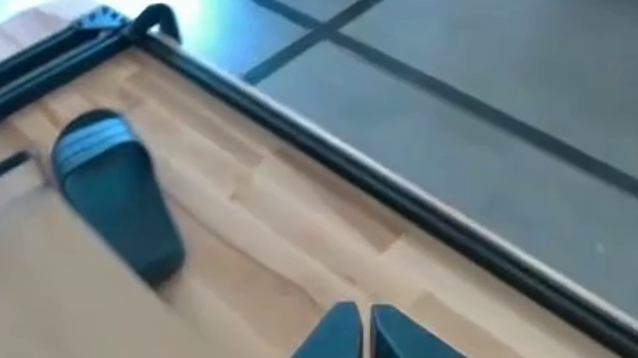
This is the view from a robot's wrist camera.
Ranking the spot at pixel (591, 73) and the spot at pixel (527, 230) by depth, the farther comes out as the spot at pixel (591, 73).
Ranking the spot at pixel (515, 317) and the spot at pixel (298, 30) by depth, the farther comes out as the spot at pixel (298, 30).
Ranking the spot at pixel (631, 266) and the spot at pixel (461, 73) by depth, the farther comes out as the spot at pixel (461, 73).
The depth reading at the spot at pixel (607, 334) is 0.47 metres.
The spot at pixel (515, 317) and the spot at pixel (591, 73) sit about 2.00 metres from each other.
